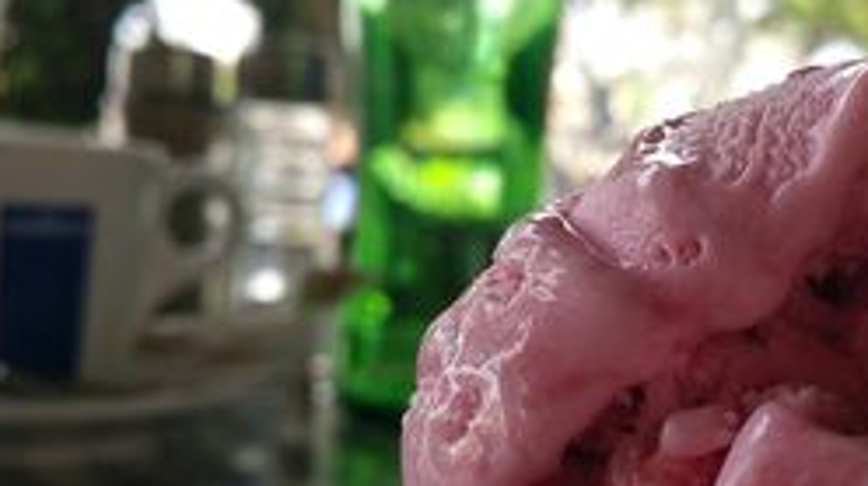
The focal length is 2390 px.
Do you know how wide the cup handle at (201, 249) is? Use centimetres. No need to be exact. Around 2 centimetres across.
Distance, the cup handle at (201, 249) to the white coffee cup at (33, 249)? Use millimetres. About 102 millimetres.
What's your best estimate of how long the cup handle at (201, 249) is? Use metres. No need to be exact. close to 0.04 metres
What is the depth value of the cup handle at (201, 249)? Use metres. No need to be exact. Its depth is about 0.67 metres.
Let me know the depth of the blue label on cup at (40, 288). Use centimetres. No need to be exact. 57 centimetres from the camera.
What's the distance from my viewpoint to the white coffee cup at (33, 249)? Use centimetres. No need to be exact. 57 centimetres or so.
